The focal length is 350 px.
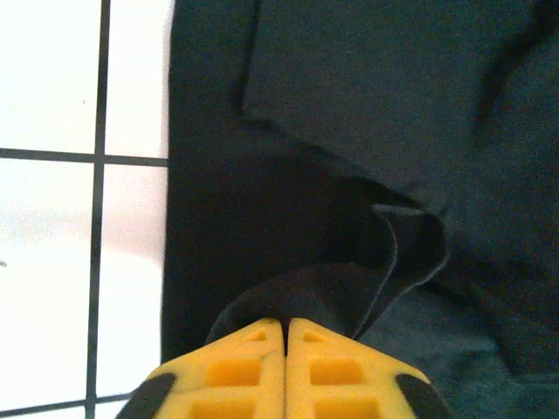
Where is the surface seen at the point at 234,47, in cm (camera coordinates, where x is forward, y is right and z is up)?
(16.6, -2.1, 7.9)

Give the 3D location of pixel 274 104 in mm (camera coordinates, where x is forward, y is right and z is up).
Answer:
(166, -2, 52)

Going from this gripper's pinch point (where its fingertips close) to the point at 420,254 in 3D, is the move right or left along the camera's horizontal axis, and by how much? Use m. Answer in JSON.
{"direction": "right", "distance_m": 0.073}

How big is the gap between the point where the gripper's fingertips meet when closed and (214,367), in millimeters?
28

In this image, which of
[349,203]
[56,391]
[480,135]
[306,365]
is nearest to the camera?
[306,365]

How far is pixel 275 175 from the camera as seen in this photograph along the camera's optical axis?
16.7 cm

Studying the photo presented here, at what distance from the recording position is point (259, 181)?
16.5 centimetres

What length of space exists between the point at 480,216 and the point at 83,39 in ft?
0.733

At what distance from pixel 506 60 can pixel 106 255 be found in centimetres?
25.2

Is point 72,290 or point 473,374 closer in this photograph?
point 72,290

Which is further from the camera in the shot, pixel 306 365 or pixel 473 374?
pixel 473 374

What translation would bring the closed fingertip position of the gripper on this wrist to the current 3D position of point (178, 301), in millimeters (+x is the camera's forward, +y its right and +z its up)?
(56, -44, -5)

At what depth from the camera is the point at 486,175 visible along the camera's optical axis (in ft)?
0.668

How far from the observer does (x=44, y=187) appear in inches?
5.49

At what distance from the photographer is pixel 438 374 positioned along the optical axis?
0.604ft

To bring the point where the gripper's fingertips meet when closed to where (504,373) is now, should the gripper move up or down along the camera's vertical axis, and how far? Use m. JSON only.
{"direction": "down", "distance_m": 0.056}

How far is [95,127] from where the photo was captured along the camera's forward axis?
0.484 feet

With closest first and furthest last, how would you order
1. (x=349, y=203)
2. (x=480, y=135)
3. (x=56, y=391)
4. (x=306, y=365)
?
(x=306, y=365)
(x=56, y=391)
(x=349, y=203)
(x=480, y=135)

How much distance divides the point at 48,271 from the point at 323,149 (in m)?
0.132

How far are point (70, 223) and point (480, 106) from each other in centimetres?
23.0

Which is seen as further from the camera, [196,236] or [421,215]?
[421,215]

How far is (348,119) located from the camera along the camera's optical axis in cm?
17.7

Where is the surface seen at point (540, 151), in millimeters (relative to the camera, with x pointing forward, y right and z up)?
(210, 161, 37)

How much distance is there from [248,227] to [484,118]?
0.159 m

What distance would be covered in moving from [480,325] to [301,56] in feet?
0.561

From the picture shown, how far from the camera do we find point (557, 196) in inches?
8.31

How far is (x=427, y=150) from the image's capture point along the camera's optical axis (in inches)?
7.50
